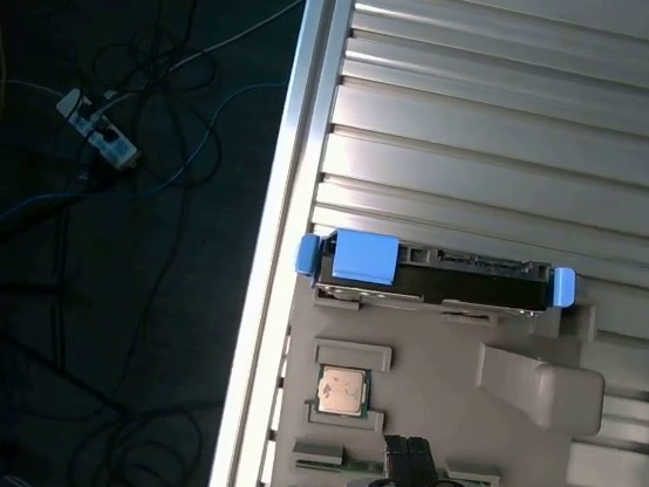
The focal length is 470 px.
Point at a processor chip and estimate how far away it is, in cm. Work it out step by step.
Position in the image: (342, 385)
Opposite edges: (317, 388), (366, 394)
Size in pixels = √((366 − 317)² + (394 − 388)²) = 49 px
Real size ≈ 3.5 cm
Distance from the camera = focal length × real size ÷ size in pixels = 470 × 3.5 ÷ 49 = 33.6 cm
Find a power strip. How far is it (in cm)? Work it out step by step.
Position in the image: (115, 148)
Opposite edges: (64, 96), (133, 165)
Size in pixels = √((133 − 64)² + (165 − 96)²) = 98 px
Real size ≈ 23.5 cm
Distance from the camera = focal length × real size ÷ size in pixels = 470 × 23.5 ÷ 98 = 112.7 cm
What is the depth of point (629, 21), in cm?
36.9
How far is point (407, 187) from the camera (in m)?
0.357
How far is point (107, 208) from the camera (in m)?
1.147
